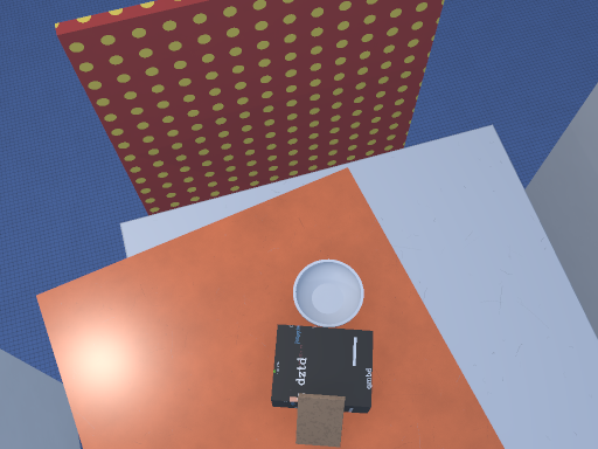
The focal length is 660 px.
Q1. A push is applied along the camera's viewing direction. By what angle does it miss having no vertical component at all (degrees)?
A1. roughly 66°

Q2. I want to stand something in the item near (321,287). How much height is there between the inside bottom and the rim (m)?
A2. roughly 0.024 meters

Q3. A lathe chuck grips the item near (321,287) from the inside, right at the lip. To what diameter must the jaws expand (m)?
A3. roughly 0.081 meters

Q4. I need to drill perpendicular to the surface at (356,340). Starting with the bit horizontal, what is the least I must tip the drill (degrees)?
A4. roughly 90°

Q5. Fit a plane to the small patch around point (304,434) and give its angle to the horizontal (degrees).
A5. roughly 53°

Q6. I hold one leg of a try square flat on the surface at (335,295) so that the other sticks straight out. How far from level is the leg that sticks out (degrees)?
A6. roughly 89°

